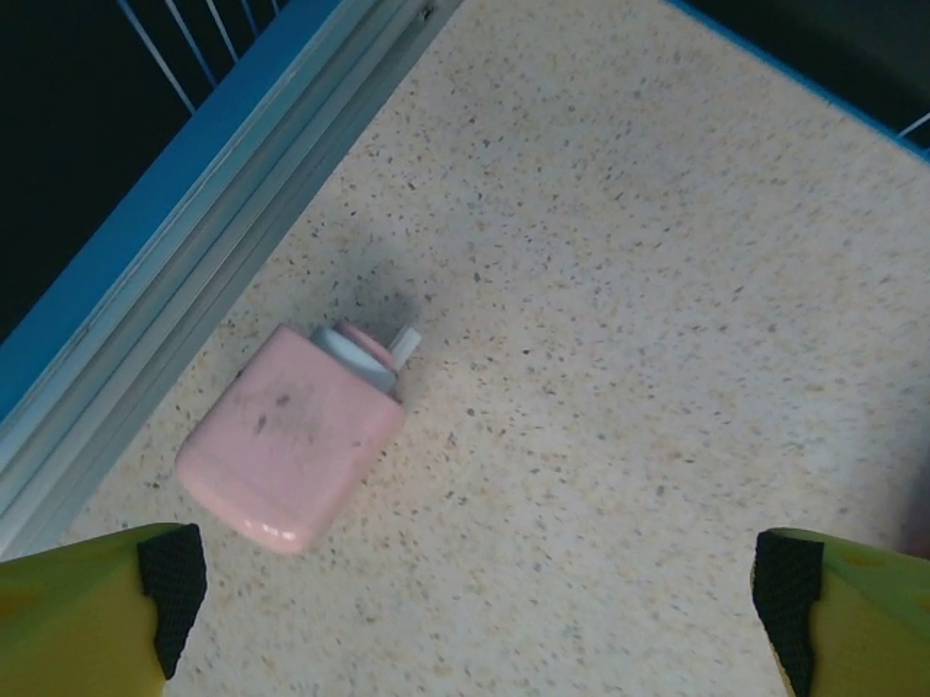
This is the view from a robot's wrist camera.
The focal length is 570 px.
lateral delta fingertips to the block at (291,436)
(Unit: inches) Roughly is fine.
Left: 2 in.
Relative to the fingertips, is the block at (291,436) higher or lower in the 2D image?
Higher.
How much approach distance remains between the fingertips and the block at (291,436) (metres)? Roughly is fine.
Roughly 0.08 m.
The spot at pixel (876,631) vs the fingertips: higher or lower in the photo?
Lower.
